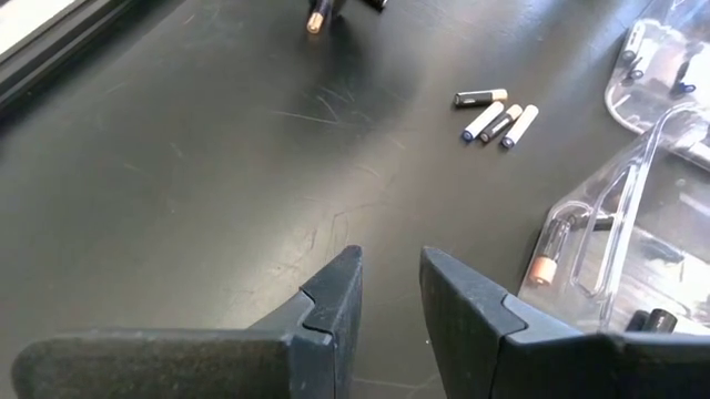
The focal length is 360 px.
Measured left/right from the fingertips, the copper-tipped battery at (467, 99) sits 0.079 m to the right.
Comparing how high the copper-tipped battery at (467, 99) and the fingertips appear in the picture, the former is higher.
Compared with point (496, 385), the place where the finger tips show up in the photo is higher.
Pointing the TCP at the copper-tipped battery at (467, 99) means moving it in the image up.
